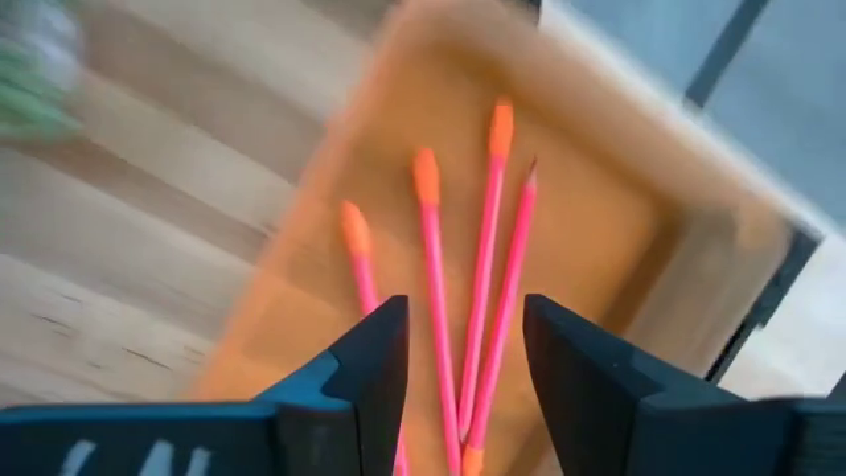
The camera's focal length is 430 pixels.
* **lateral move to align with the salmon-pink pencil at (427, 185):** Left: 1.3cm
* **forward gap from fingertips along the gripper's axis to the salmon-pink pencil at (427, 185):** 11.4cm
